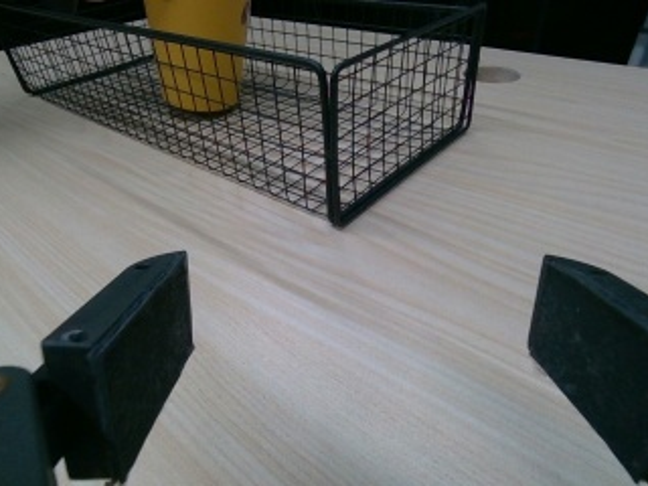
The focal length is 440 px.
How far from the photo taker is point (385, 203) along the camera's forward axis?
0.235 meters

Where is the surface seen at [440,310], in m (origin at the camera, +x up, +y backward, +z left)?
(-0.026, -0.172, -0.045)

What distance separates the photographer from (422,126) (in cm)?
28.2

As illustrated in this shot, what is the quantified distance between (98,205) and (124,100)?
173 millimetres

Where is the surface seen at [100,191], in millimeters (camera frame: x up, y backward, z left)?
(31, -259, 133)

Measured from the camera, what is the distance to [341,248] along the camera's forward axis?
8.13 inches

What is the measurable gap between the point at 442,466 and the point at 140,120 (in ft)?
1.044

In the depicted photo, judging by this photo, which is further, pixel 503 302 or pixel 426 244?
pixel 426 244

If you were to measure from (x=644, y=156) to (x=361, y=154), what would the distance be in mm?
168

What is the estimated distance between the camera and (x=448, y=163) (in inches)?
10.51

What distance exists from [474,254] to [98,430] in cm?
17.0

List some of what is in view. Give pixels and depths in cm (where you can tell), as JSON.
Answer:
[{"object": "basket", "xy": [335, 130], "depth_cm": 18.5}, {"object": "yellow cup", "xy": [193, 51]}]

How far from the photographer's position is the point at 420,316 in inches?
6.71

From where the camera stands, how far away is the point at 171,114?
347 millimetres

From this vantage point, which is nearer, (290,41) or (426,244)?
(426,244)

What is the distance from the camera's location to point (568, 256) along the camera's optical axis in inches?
7.70

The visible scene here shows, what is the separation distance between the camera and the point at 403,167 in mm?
258

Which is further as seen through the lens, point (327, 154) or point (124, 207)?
point (124, 207)
